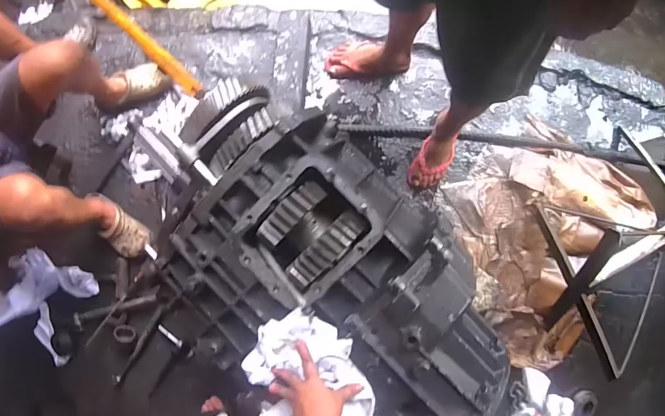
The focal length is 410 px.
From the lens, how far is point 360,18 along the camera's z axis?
1208 millimetres

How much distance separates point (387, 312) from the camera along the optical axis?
0.655 metres

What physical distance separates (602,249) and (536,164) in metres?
0.414

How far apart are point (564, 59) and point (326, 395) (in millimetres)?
1362

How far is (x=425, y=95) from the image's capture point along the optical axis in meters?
1.204

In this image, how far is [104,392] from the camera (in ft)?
3.481

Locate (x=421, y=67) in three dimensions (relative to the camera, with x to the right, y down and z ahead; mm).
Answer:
(285, -435, 1209)

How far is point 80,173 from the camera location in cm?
113.6

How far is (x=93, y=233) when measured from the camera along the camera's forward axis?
3.567 ft

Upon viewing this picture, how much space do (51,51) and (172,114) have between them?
1.647 feet

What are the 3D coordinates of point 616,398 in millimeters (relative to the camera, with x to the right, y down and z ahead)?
(1029, 648, 1065)

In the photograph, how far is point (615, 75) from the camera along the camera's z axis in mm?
1253

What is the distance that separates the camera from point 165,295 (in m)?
0.837

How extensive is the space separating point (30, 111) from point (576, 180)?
1.572 metres

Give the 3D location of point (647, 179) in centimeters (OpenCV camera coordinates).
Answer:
(117.4, -10.7, 117.5)

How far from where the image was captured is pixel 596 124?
1.258 m
